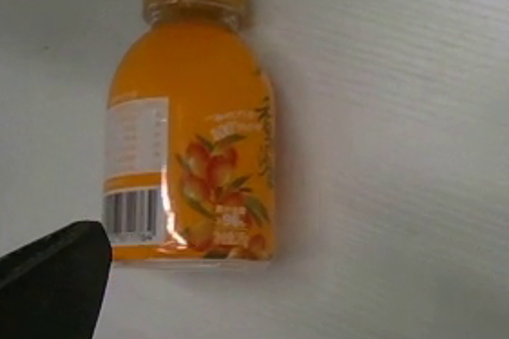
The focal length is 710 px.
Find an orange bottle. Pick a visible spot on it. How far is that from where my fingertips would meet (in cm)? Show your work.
Where the fingertips would meet: at (318, 247), depth ~ 14.9 cm
Orange bottle: at (189, 193), depth ~ 23.9 cm
Forward = object depth - fingertip depth = 23.9 - 14.9 = 9.0 cm
Right of the fingertips ~ -4.7 cm
Down from the fingertips ~ -0.8 cm
Distance = sqrt(forward**2 + right**2 + down**2) = sqrt(9.0**2 + (-4.7)**2 + (-0.8)**2) = 10.2 cm
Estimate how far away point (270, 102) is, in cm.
27.3
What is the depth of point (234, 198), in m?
0.245
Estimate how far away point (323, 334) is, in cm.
30.4
